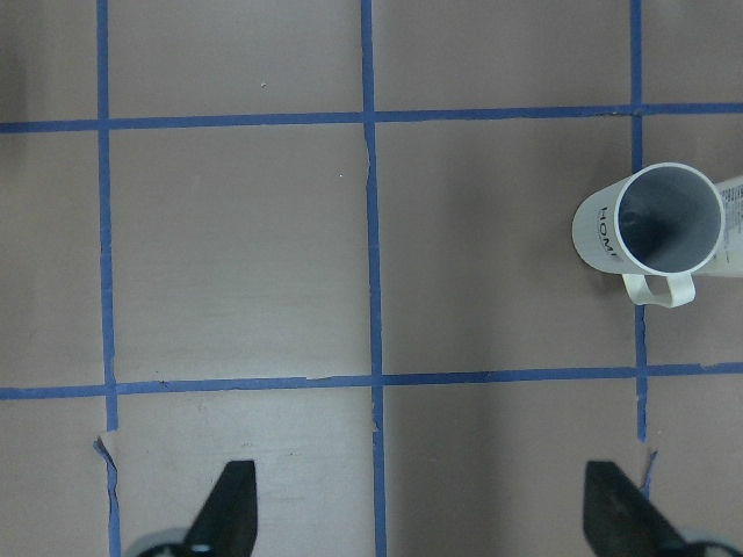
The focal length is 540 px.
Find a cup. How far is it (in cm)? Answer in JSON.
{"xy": [656, 223], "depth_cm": 47.0}
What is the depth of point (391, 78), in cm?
48.2
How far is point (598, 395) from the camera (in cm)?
48.5
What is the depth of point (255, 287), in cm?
48.3
